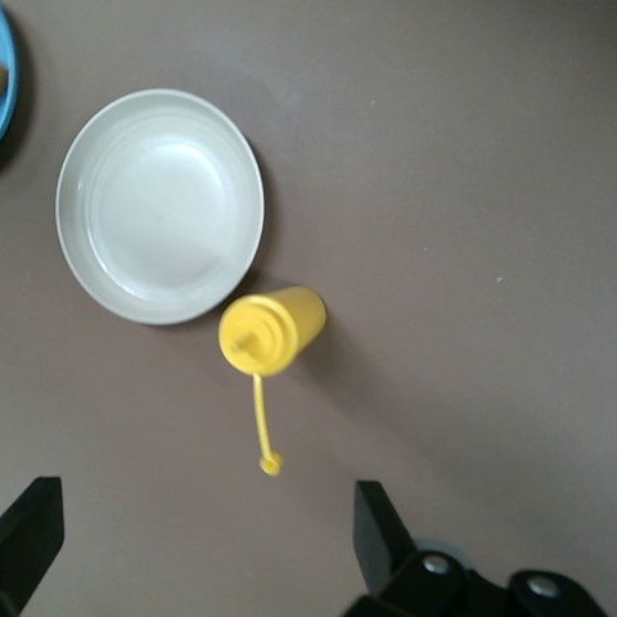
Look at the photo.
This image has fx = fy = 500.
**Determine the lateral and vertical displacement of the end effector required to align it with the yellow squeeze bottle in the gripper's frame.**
0.023 m right / 0.036 m up

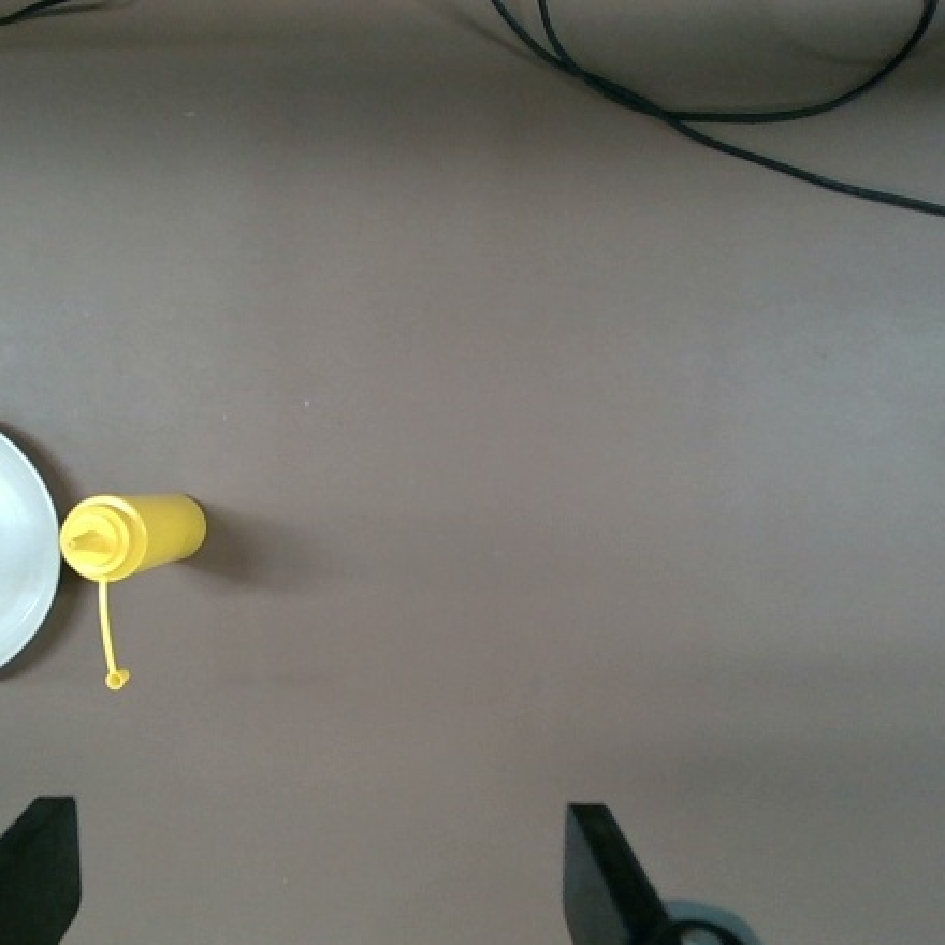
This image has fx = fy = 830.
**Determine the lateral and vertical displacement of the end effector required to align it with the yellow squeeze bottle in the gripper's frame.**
0.131 m left / 0.017 m up

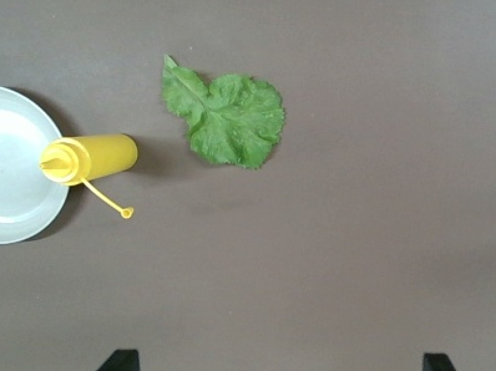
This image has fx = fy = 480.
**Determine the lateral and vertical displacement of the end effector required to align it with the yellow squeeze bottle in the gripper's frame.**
0.222 m left / 0.051 m up

